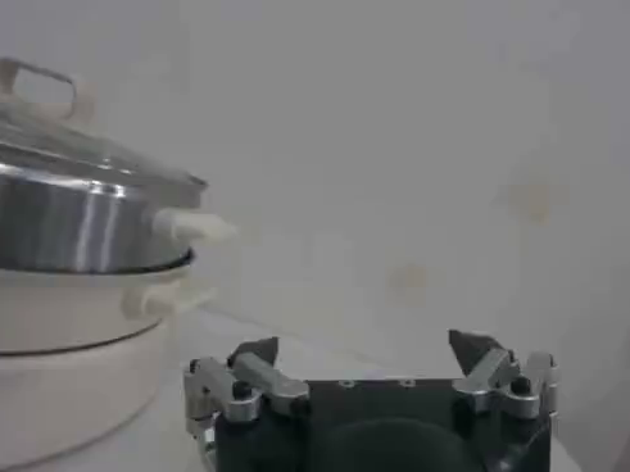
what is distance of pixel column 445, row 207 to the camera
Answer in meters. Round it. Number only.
0.64
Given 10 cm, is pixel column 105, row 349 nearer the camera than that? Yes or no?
no
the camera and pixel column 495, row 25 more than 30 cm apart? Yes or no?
yes
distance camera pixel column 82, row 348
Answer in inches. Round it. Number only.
12
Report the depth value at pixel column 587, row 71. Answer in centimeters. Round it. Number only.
59
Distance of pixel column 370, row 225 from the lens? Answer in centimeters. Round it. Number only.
66
